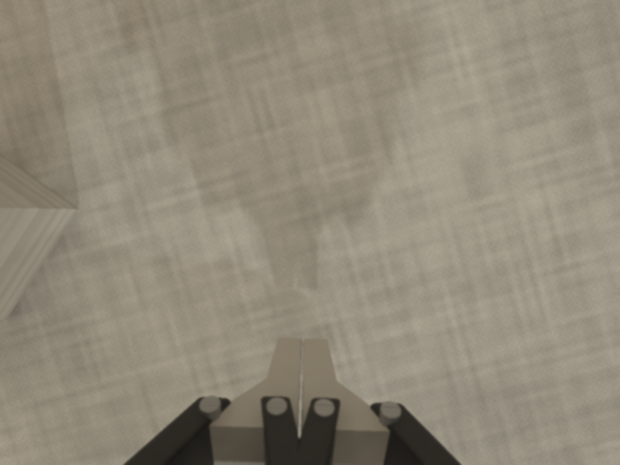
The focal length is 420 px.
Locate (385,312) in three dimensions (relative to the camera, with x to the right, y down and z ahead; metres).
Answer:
(0.025, 0.027, 0.140)

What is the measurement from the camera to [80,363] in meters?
0.145

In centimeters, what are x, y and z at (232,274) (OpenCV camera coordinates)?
(-2.6, 1.4, 14.1)

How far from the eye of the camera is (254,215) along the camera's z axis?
0.459ft

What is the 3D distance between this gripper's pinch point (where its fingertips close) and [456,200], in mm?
72

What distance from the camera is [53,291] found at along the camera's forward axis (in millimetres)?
144

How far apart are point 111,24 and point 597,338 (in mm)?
192

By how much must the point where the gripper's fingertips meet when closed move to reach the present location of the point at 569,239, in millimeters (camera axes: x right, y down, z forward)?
(87, -36, 14)

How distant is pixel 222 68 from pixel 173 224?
54 mm

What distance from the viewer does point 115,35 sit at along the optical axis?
0.455 ft

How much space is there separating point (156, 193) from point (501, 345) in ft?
0.414

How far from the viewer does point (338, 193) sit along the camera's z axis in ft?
0.455

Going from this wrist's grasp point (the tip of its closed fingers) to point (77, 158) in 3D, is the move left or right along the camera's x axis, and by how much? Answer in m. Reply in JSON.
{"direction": "left", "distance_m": 0.076}

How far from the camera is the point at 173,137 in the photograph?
5.50 inches

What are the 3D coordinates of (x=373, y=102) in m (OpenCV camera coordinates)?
(0.021, -0.043, 0.137)

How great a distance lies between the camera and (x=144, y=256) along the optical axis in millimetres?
142

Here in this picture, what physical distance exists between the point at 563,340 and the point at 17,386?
0.614 ft

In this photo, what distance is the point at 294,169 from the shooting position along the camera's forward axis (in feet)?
0.455

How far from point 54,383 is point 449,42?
0.579 ft

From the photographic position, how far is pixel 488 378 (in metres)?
0.140

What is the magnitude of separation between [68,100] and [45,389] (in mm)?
100
